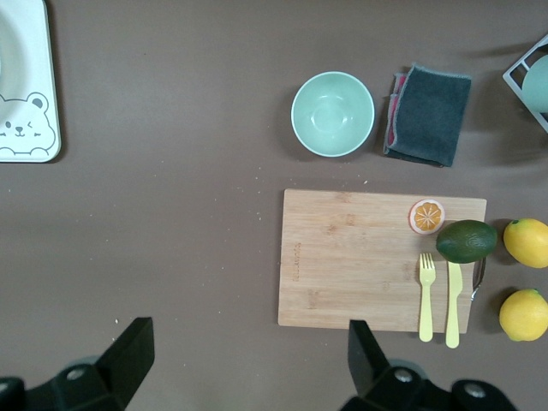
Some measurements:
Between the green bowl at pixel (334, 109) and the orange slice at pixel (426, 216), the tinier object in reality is the orange slice.
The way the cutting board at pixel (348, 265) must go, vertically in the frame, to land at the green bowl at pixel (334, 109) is up.
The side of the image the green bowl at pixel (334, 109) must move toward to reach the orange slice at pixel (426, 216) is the right.
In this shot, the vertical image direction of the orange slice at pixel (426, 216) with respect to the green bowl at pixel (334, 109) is down.
